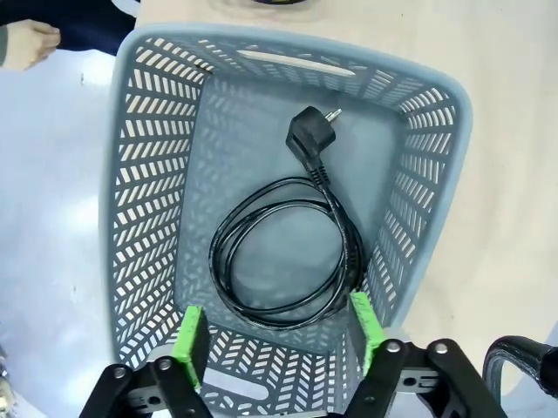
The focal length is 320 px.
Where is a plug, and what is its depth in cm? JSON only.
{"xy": [310, 135], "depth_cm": 25.0}
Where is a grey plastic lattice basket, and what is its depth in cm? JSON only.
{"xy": [204, 104], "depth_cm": 29.3}
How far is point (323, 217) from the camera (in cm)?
30.4
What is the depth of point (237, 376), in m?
0.290
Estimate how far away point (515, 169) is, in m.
0.258
